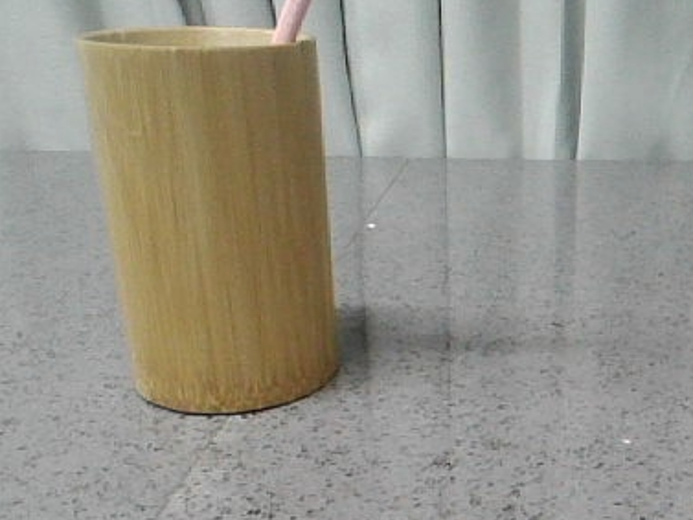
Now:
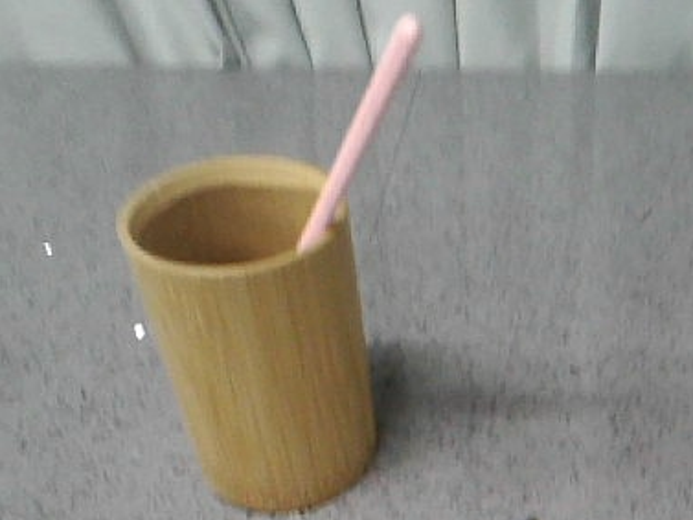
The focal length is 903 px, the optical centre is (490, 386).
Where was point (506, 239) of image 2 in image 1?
[487, 247]
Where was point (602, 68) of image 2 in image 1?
[583, 158]
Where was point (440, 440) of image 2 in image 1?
[407, 367]
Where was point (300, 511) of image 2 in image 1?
[242, 414]
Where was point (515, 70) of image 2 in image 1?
[500, 159]
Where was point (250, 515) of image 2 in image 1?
[185, 416]
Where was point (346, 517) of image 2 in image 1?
[295, 418]
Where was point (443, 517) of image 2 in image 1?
[407, 419]
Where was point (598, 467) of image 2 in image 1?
[583, 386]
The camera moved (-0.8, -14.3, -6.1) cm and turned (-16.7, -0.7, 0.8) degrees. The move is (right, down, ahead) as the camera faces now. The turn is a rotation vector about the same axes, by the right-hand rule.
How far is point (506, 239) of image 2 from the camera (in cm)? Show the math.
Match in image 1: (487, 247)
Lens distortion: small
Without the rotation = (487, 247) rotated by (16.7, 0.7, -0.8) degrees = (494, -44)
Parallax in y = -44 - 239 = -283 px
Pixels from centre = -44 - 386 = -430 px
Depth = (focal length * move down - pixels from centre * move ahead) / parallax = (903 * (-14.3) - (-430) * (-6.1)) / (-283) = (-12912.9 - 2623) / (-283) = -15535.9 / (-283) = 54.9 cm
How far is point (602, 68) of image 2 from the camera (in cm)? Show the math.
Match in image 1: (583, 158)
Lens distortion: small
Without the rotation = (583, 158) rotated by (16.7, 0.7, -0.8) degrees = (601, -156)
Parallax in y = -156 - 68 = -224 px
Pixels from centre = -156 - 386 = -542 px
Depth = (focal length * move down - pixels from centre * move ahead) / parallax = (903 * (-14.3) - (-542) * (-6.1)) / (-224) = (-12912.9 - 3306.2) / (-224) = -16219.1 / (-224) = 72.4 cm
